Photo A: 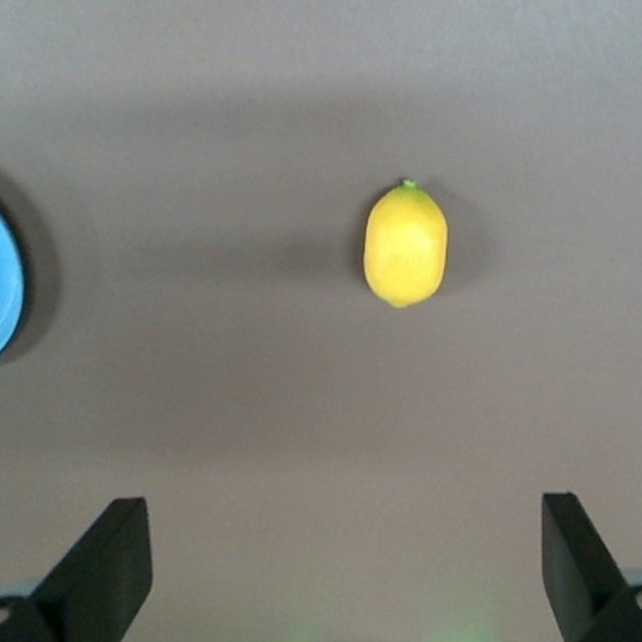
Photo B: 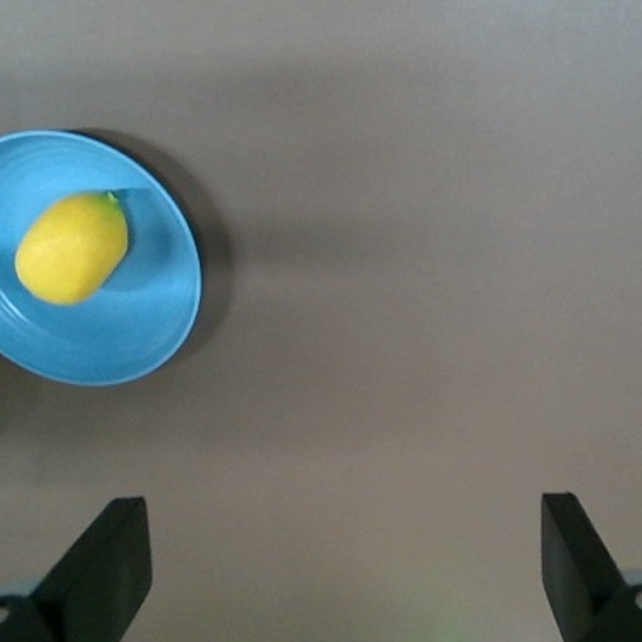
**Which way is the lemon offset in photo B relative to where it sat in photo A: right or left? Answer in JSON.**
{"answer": "left"}

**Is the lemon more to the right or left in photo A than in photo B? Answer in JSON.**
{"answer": "right"}

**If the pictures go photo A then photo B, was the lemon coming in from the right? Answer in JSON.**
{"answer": "yes"}

